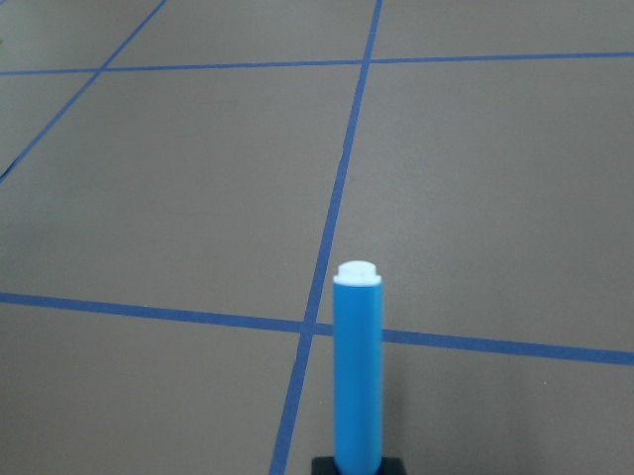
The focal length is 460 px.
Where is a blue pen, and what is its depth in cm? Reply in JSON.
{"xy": [358, 301], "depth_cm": 14.0}
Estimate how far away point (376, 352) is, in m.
0.144
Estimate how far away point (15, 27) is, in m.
0.855
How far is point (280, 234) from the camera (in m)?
0.427
